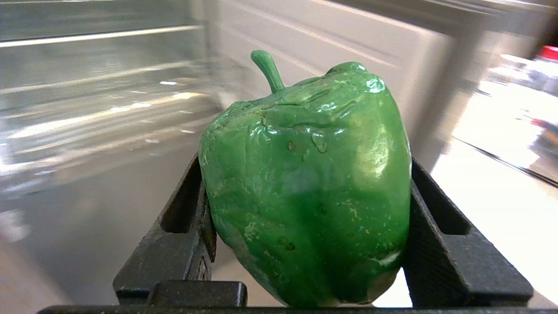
The spot at <188, 14>: less than 40 centimetres from camera? Reply YES or NO. NO
